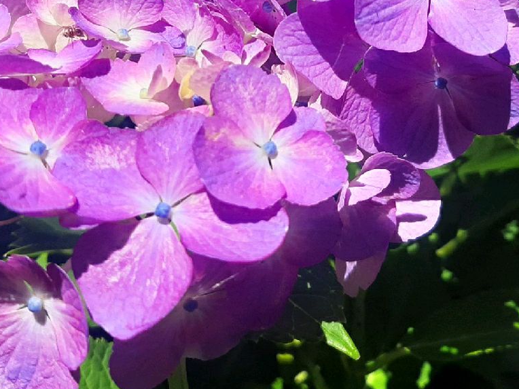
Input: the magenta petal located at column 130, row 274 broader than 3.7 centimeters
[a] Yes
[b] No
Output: [b]
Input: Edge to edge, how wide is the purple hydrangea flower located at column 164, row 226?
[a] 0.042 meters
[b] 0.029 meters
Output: [a]
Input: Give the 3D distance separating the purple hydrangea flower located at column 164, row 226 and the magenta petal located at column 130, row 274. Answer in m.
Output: 0.012 meters
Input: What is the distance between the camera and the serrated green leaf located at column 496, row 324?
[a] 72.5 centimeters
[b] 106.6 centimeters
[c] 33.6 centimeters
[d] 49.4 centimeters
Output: [c]
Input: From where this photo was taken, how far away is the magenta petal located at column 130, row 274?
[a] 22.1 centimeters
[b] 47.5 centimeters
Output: [a]
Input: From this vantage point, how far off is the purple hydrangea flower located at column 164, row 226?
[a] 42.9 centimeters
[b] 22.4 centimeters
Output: [b]
